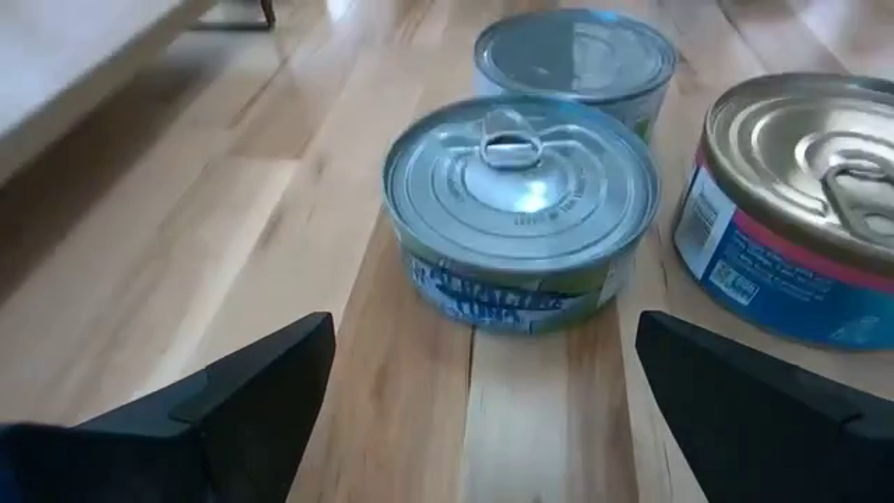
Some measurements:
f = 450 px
Which way, left or right, is the wrong direction to pan the camera to centre the lid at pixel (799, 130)? left
Would the lid be cut away before the middle if you cropped the photo bit by bit from its left side? no
